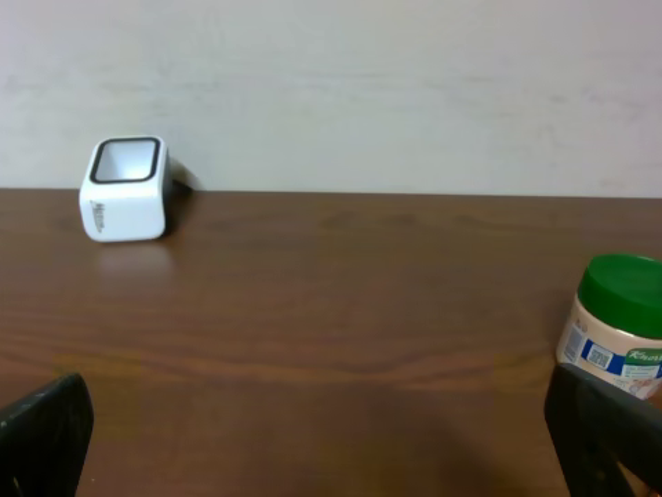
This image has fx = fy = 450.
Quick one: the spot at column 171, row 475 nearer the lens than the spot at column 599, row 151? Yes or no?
yes
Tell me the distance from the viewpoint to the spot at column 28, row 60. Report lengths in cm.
54.2 centimetres
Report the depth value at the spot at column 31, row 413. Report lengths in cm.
7.2 centimetres
